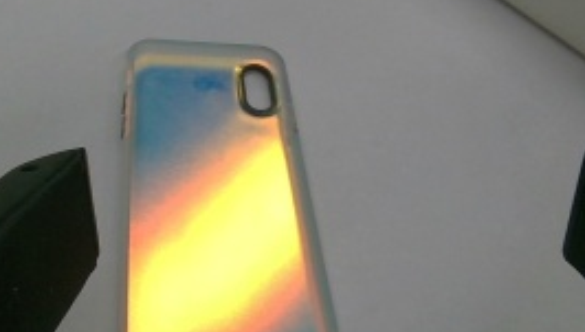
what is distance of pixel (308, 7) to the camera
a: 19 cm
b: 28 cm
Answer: b
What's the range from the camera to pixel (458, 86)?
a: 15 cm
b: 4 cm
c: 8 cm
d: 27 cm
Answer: d
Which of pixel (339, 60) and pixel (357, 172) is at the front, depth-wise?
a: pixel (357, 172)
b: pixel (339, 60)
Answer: a
